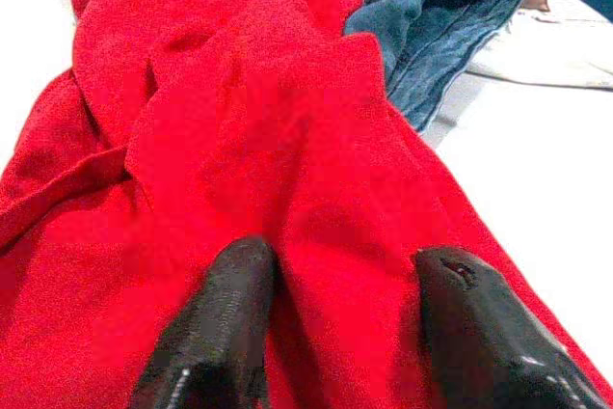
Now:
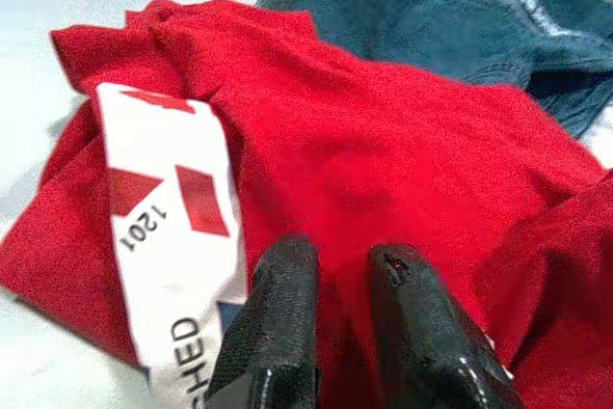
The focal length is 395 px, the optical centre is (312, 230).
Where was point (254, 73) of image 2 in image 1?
out of view
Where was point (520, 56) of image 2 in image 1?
out of view
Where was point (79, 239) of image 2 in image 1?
out of view
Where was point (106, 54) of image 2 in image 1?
out of view
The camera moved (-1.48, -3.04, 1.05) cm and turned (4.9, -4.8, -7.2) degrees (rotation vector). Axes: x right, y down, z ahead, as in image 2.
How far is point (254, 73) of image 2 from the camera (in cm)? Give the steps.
Same point in image 1: out of view, so can't triangulate
Depth by eye ≈ 16.5 cm
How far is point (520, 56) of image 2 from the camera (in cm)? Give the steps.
Same point in image 1: out of view, so can't triangulate
Depth by eye ≈ 24.7 cm
